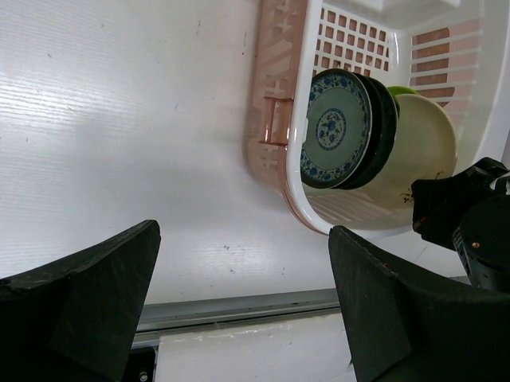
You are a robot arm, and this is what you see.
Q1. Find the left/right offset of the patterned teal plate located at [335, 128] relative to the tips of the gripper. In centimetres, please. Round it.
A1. Should be 10 cm to the right.

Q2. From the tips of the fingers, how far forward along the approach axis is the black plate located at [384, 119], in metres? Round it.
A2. Still 0.21 m.

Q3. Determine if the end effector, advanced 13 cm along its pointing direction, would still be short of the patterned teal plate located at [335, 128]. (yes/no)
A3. Yes.

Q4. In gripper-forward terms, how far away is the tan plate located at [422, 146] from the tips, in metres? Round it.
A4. 0.23 m ahead.

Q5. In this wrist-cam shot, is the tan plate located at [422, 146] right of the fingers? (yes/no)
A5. Yes.

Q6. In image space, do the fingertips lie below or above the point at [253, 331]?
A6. In the photo, the fingertips are above the point at [253, 331].

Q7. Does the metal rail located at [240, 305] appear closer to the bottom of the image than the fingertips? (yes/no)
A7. Yes.

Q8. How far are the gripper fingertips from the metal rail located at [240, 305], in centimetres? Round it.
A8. Estimated at 40 cm.

